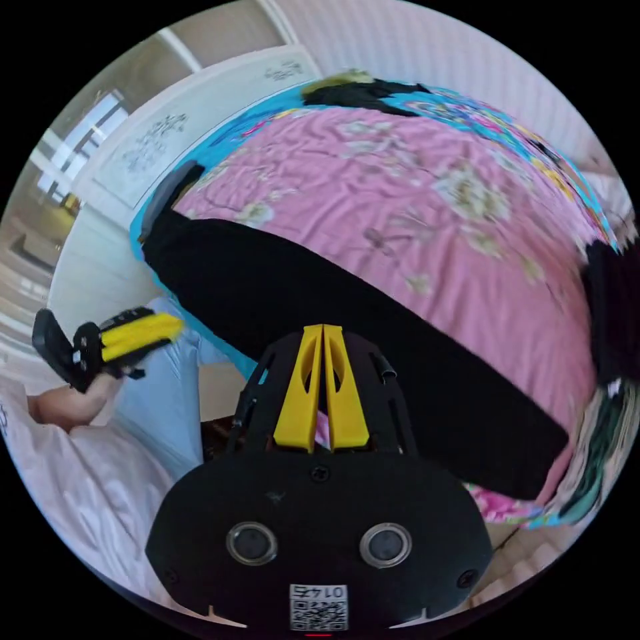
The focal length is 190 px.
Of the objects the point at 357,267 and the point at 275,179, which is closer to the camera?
the point at 357,267

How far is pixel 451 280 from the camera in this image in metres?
0.274

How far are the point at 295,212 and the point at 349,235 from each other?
14.1 cm

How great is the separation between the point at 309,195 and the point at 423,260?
0.962ft

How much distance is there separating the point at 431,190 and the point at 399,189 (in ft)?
0.261

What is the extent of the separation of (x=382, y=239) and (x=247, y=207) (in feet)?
1.172

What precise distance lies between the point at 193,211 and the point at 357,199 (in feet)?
1.849

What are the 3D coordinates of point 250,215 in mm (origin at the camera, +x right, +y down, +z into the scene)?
(-181, -281, 402)

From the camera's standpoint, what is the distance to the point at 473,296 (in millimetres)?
257

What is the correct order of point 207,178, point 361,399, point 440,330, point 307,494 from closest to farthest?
point 307,494 → point 361,399 → point 440,330 → point 207,178

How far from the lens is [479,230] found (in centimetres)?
27.8

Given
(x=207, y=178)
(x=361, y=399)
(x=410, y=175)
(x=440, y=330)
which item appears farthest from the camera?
(x=207, y=178)

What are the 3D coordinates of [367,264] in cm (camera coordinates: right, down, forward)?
(7.9, -11.0, 31.4)

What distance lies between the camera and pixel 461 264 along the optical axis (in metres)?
0.273

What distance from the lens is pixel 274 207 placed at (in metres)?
0.387

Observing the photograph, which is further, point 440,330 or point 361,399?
point 440,330

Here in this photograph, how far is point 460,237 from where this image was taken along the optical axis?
0.932ft

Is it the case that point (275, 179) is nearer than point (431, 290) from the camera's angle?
No

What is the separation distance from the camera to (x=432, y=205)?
12.33 inches

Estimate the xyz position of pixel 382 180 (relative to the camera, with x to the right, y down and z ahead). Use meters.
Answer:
(0.143, -0.349, 0.352)

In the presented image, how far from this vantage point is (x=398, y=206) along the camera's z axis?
32.8 centimetres

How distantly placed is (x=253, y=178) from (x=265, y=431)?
66.3 centimetres

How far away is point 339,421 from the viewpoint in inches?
2.56
